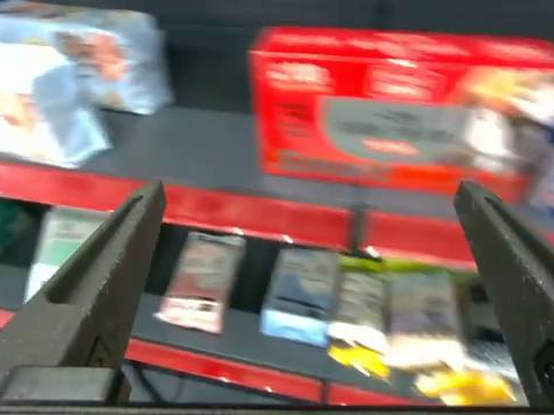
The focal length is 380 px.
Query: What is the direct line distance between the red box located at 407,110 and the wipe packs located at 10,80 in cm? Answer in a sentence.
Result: Taking depth into account, the red box located at 407,110 and the wipe packs located at 10,80 are 34.5 centimeters apart.
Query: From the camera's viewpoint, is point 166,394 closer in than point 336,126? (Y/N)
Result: N
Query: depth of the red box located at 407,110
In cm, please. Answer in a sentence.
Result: Relative to the camera, the red box located at 407,110 sits at a depth of 29.9 centimeters.
